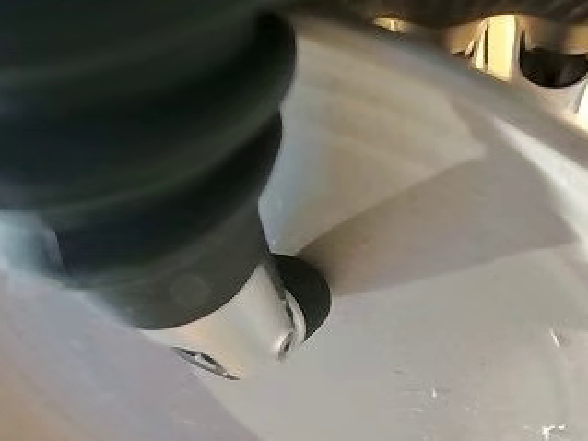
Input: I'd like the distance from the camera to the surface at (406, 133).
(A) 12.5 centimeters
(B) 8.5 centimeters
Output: (B)
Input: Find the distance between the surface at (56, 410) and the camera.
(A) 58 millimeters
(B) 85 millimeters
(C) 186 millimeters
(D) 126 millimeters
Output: (C)
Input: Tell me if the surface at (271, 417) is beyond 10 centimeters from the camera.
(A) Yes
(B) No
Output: (A)
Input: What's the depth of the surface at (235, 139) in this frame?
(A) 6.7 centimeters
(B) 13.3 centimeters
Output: (A)
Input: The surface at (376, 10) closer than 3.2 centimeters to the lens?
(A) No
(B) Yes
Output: (A)
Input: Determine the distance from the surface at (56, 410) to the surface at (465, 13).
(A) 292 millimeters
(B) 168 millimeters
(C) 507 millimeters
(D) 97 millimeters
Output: (B)
